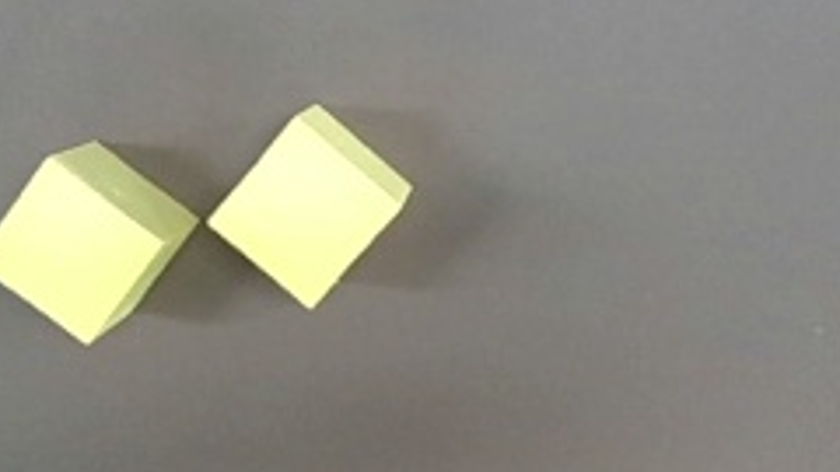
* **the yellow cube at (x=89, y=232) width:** 7 cm
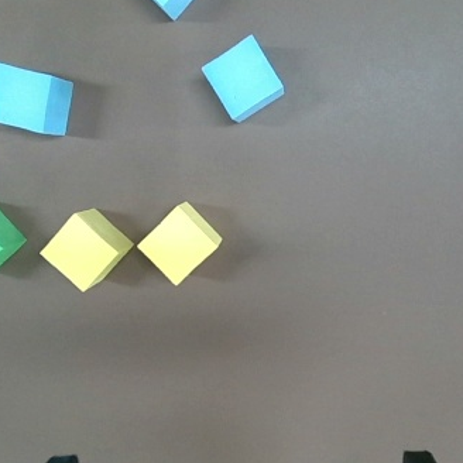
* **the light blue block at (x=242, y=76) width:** 6 cm
